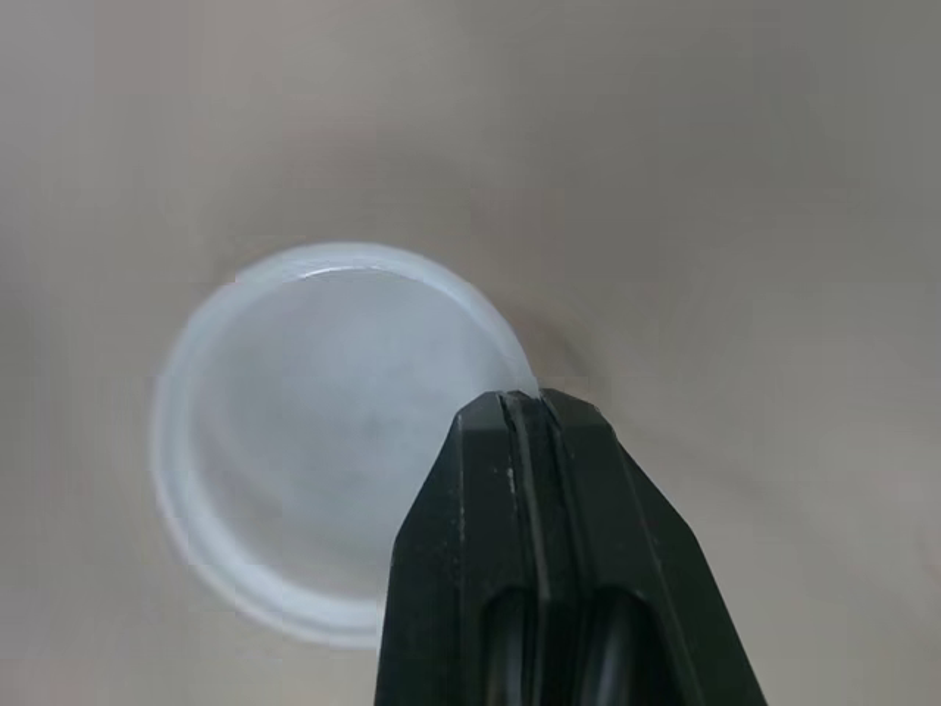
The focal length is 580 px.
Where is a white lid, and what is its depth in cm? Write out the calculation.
Position in the image: (315, 383)
Endpoints: (216, 588), (424, 259)
Span in pixels = √((424 - 216)² + (588 - 259)²) = 389 px
True span ≈ 7.2 cm
Depth = focal length · true span / span in pixels = 580 · 7.2 / 389 = 10.7 cm
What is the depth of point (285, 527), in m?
0.108
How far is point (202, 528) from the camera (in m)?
0.105
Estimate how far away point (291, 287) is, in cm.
10.7
